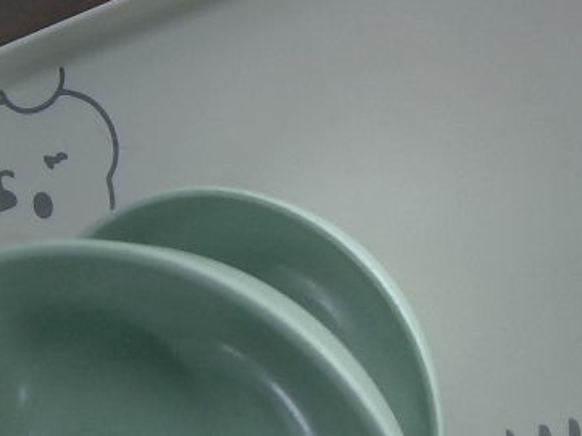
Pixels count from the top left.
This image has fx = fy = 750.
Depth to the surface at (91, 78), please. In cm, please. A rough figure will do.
29 centimetres
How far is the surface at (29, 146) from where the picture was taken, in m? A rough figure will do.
0.30 metres
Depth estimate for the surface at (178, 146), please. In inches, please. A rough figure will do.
11 inches
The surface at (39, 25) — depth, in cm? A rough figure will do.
30 centimetres
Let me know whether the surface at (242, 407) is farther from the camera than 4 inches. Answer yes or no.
Yes
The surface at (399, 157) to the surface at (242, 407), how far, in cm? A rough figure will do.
10 centimetres
